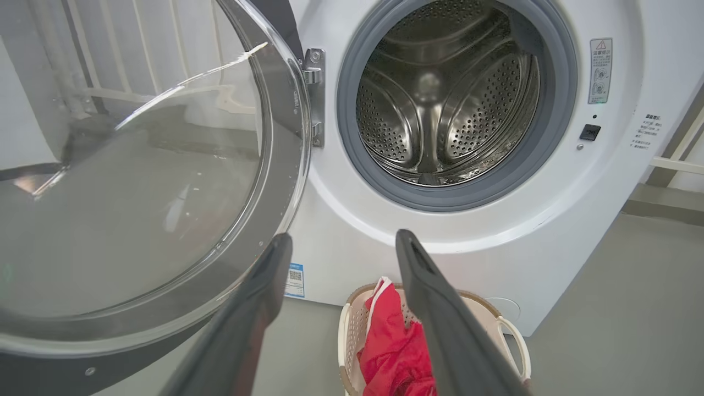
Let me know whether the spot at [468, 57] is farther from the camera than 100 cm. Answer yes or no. No
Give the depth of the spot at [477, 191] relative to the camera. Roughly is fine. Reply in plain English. It's about 42 cm away.
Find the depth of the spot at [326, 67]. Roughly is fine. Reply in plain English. 35 cm or so.
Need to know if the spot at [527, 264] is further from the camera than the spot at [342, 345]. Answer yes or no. Yes
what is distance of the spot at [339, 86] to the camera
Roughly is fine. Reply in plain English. 36 cm from the camera.
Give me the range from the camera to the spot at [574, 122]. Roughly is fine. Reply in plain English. 35 cm or so.
